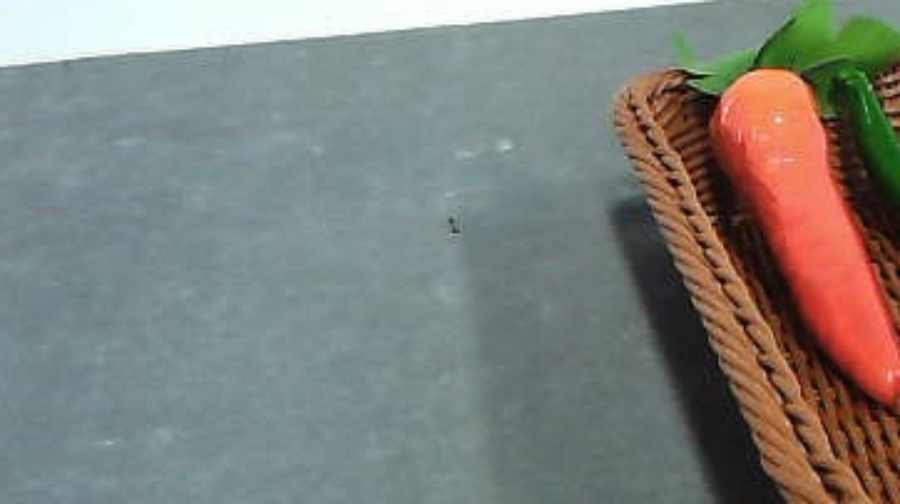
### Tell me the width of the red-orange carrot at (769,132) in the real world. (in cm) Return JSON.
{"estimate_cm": 2.9}

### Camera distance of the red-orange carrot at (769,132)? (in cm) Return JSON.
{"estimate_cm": 38.8}

